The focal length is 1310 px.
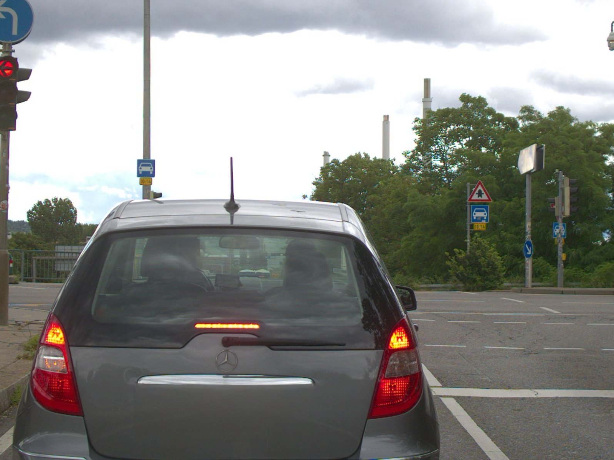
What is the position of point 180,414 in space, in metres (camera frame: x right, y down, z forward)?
(-0.49, 0.71, 5.08)

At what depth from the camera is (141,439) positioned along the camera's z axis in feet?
16.6

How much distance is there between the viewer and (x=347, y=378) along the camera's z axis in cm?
507

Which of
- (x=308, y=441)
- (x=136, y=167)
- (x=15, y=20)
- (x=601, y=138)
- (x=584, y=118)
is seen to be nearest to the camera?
(x=308, y=441)

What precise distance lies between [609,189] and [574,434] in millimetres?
44982

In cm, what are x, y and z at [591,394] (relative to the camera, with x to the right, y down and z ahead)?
(248, 143, 1150)

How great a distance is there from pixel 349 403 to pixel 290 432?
26cm

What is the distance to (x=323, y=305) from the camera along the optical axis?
207 inches

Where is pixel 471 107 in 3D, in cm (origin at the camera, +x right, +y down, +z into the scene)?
(921, -680, 7374)

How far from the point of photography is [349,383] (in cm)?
510

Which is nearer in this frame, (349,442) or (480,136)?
(349,442)

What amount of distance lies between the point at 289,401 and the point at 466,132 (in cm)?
6839

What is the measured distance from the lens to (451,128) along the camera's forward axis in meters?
73.2

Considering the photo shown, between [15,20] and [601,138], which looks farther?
[601,138]

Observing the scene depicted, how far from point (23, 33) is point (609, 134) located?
46127 millimetres

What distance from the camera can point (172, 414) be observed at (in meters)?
5.05

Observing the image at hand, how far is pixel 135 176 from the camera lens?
1711 inches

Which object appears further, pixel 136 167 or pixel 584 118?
pixel 584 118

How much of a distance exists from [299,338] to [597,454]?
410 centimetres

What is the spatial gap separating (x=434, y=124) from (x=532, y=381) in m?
64.8

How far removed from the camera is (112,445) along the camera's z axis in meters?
5.06

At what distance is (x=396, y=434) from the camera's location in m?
5.09

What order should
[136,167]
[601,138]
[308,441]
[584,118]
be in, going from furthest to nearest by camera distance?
[584,118] > [601,138] > [136,167] > [308,441]
